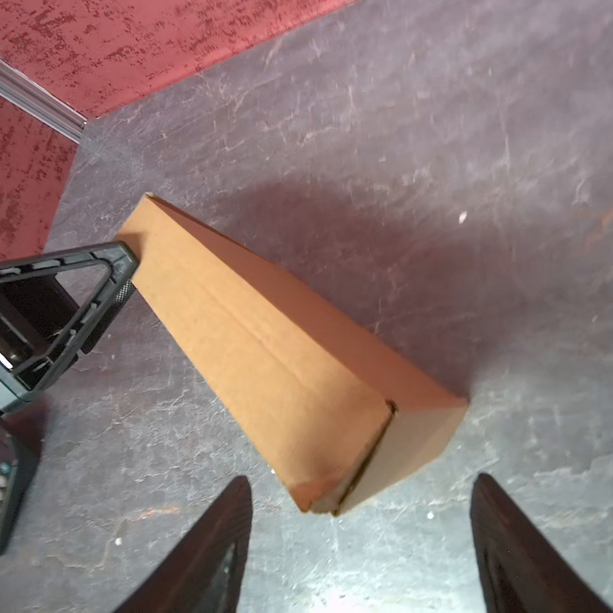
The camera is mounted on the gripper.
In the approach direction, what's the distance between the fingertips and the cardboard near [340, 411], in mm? I'd say 29 mm.
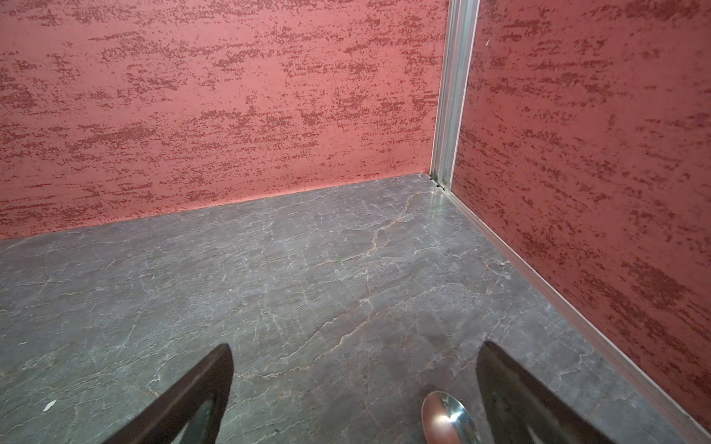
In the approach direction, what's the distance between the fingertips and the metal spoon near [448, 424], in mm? I'd say 27 mm.
